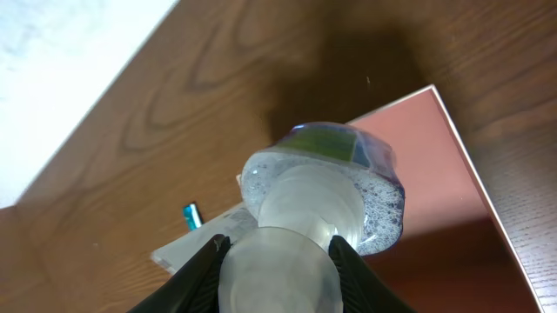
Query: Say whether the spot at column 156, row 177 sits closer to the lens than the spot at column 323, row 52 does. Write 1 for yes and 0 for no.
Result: 0
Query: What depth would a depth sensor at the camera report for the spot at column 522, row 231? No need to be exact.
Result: approximately 27 cm
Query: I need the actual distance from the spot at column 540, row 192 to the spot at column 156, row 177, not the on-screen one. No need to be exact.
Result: approximately 49 cm
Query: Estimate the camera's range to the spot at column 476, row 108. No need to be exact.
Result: approximately 26 cm
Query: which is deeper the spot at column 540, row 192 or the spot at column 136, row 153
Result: the spot at column 136, row 153
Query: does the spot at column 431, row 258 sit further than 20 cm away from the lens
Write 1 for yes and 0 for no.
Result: 1
